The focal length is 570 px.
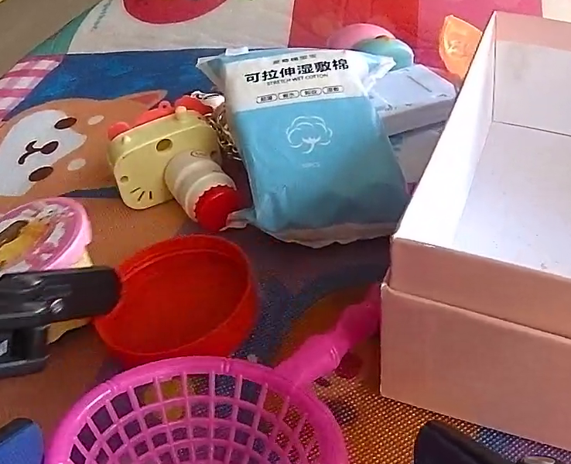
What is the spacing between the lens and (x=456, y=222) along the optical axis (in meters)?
0.243

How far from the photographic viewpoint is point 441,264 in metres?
0.140

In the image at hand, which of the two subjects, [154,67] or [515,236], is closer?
[515,236]

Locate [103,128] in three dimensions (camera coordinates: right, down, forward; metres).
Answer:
(-0.120, -0.070, 0.367)

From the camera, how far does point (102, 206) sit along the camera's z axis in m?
0.296

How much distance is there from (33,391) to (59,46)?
37.4cm

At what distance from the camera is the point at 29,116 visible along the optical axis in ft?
1.312

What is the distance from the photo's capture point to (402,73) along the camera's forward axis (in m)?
0.331

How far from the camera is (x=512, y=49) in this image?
0.904ft

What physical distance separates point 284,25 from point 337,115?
0.224 meters

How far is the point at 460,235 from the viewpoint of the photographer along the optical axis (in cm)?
24.0

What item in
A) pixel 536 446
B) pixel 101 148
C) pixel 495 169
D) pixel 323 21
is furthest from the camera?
pixel 323 21

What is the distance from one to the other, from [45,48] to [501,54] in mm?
397

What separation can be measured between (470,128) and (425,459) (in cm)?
15.2

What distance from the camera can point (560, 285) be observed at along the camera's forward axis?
0.414 ft

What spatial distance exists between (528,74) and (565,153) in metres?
0.045

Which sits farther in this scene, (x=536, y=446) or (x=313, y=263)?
(x=313, y=263)

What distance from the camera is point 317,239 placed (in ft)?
0.759

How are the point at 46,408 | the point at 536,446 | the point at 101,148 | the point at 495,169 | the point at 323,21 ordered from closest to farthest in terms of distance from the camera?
1. the point at 536,446
2. the point at 46,408
3. the point at 495,169
4. the point at 101,148
5. the point at 323,21

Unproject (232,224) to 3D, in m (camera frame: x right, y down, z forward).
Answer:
(-0.022, -0.003, 0.242)

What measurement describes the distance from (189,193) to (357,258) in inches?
3.11

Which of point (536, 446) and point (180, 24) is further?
point (180, 24)

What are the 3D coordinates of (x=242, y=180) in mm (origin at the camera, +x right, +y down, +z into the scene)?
(-20, -25, 274)
